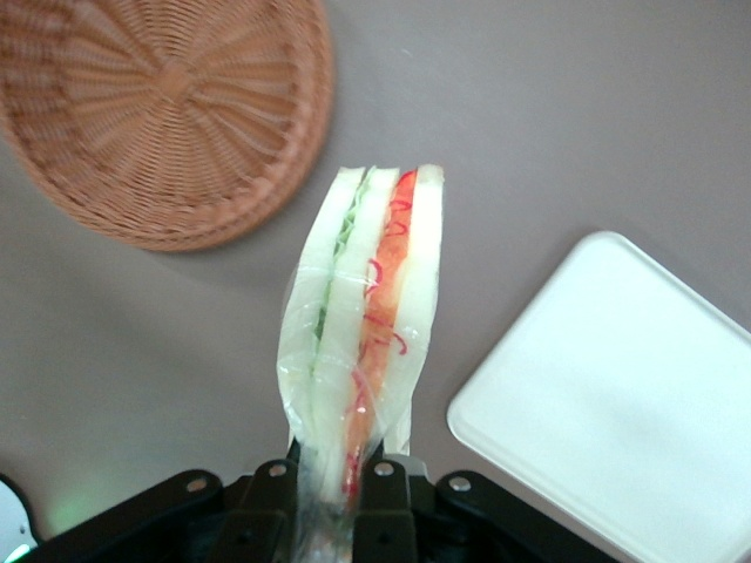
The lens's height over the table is 45 centimetres.
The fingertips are 30 centimetres off the table.
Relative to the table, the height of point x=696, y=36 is 0 centimetres.
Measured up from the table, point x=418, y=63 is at 0 centimetres.
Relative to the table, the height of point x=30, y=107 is 3 centimetres.
